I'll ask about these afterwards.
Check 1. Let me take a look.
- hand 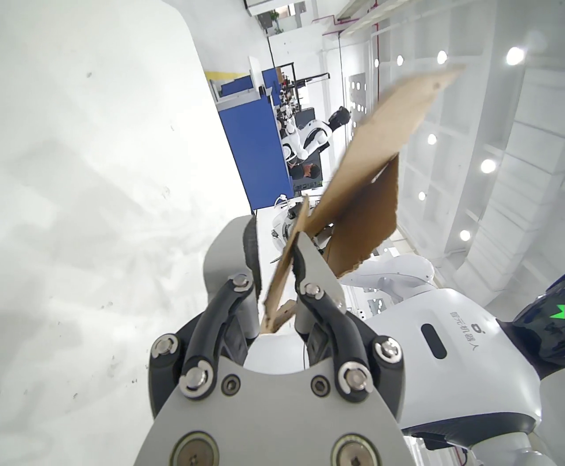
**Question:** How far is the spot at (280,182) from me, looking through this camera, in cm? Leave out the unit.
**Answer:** 131.2

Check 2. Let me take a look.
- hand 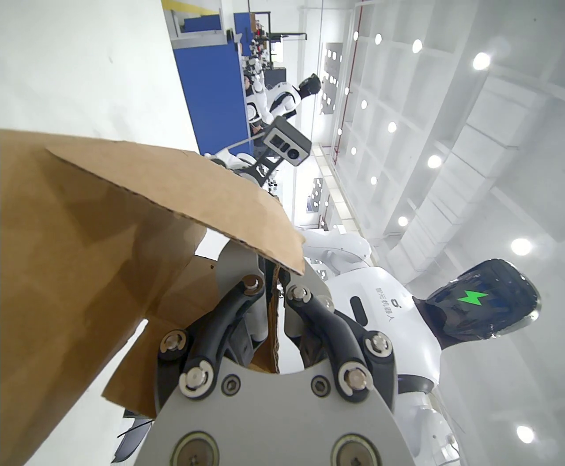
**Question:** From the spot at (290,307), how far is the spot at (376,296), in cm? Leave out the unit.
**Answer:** 43.8

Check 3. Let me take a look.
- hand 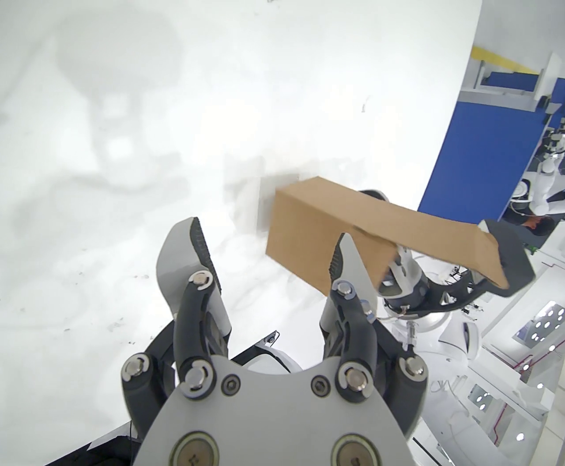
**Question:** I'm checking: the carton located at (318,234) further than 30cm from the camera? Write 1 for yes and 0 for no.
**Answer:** 0

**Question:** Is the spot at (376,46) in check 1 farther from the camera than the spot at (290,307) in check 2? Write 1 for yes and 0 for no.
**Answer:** 1

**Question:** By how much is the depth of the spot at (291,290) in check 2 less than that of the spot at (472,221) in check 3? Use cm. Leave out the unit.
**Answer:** 77.5

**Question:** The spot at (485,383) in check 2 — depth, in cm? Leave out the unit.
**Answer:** 319.7

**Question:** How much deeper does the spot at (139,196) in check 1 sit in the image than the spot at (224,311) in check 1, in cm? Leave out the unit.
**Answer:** 20.2

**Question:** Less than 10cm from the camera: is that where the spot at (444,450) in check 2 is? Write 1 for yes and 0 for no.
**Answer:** 0

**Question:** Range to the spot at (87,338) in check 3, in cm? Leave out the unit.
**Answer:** 19.7

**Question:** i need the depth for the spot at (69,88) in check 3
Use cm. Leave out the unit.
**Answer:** 11.6

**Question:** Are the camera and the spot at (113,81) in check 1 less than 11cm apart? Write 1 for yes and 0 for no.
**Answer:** 0

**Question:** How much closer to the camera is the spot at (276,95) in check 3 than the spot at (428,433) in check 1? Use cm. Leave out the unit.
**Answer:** 17.4

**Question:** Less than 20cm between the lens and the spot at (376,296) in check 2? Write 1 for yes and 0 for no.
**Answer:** 0

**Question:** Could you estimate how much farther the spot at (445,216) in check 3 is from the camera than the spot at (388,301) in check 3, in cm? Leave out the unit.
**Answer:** 69.9

